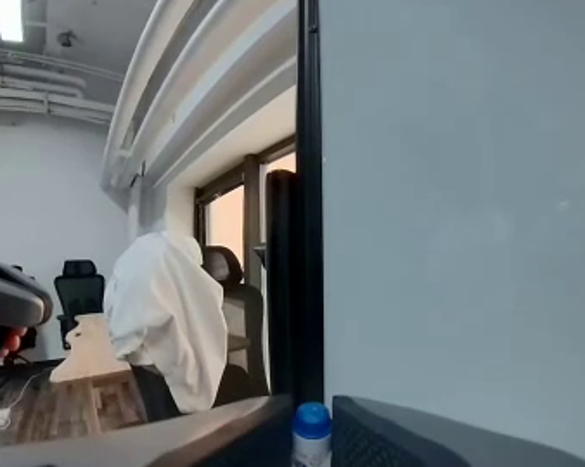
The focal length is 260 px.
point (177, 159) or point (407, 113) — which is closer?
point (407, 113)

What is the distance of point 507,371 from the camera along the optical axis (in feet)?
0.289

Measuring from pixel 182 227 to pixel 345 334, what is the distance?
93.57 inches

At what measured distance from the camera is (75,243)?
243.7cm

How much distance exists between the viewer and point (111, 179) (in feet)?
8.287

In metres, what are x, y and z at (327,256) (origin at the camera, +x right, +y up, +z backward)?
(0.022, -0.014, -0.160)

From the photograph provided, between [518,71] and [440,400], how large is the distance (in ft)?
0.575

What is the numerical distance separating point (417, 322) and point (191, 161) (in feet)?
6.447

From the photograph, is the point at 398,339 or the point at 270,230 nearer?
the point at 398,339

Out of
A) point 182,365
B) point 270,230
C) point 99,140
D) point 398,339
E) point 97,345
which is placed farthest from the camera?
point 99,140

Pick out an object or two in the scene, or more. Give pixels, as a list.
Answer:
- whiteboard [577, 220]

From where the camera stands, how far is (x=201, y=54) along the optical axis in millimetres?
1051

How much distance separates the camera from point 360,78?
0.505 ft

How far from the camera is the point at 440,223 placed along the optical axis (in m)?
0.118

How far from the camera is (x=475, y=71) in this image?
110 millimetres

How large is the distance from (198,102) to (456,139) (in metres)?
1.634

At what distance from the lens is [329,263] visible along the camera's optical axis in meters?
0.158

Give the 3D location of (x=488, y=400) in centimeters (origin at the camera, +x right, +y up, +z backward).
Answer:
(9.6, -7.9, -9.0)
